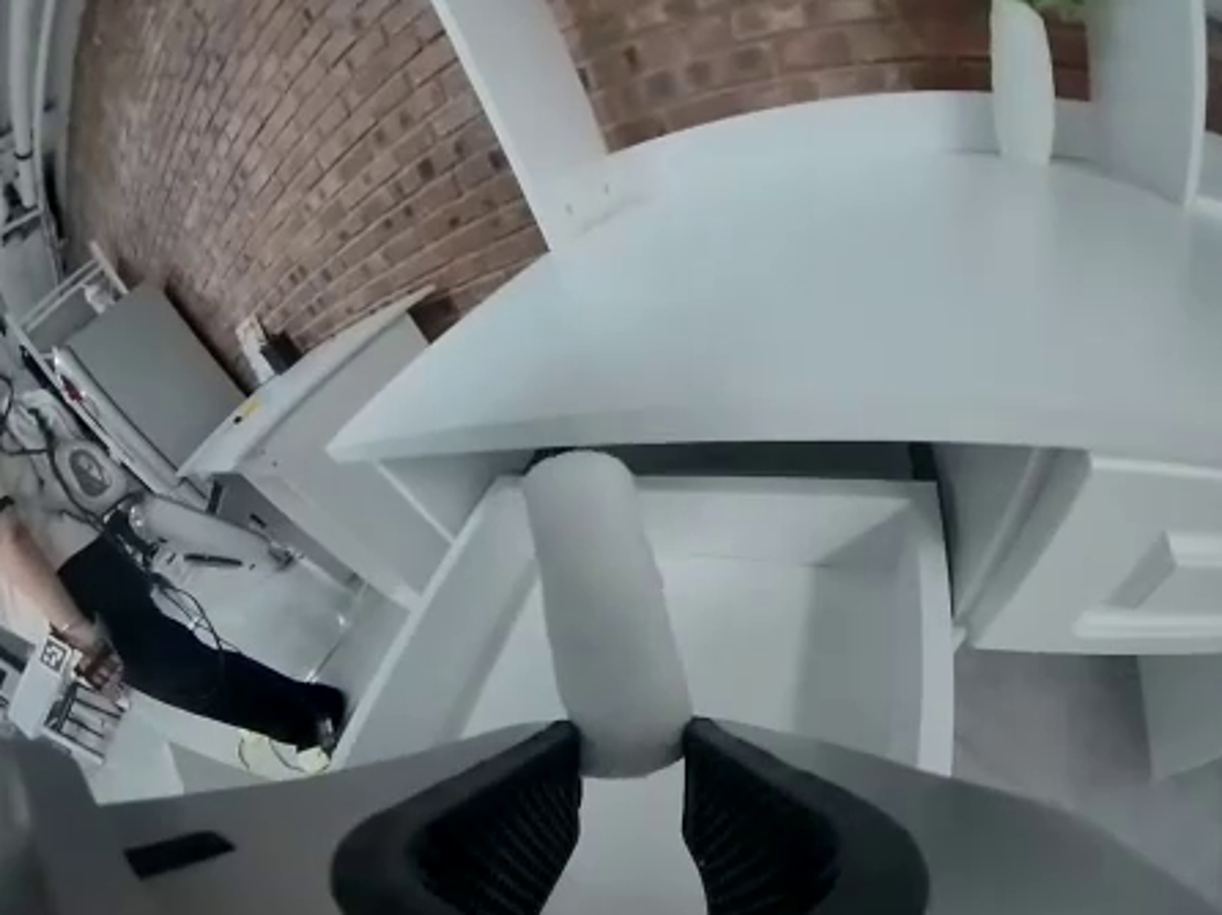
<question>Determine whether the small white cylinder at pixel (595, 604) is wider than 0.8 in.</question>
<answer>yes</answer>
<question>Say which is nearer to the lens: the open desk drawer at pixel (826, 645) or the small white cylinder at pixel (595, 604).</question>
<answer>the small white cylinder</answer>
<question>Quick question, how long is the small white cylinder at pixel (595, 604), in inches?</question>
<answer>3.6 in</answer>
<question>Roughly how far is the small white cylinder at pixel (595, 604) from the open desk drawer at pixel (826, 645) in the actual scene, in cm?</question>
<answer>20.6 cm</answer>
